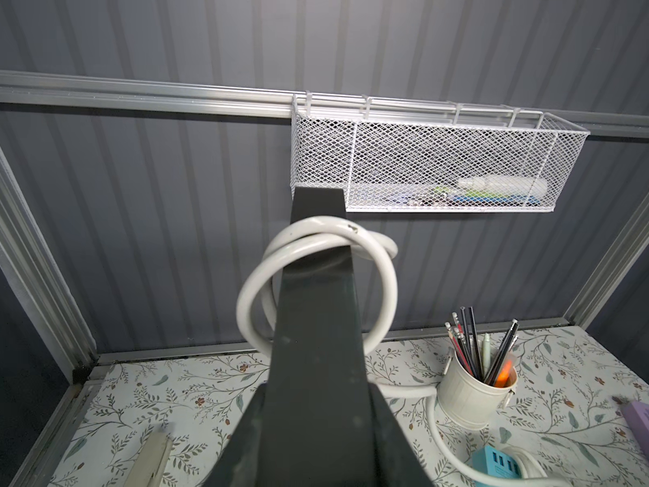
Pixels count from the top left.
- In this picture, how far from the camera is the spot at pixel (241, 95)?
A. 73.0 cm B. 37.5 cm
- B
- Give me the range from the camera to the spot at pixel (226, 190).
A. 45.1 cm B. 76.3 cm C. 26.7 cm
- A
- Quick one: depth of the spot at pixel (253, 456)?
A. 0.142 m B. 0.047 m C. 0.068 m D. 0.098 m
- C
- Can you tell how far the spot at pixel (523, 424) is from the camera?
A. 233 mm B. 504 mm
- B
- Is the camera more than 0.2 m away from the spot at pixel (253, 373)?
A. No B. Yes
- B
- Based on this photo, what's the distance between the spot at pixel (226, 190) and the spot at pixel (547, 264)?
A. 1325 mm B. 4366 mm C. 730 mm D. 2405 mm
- C
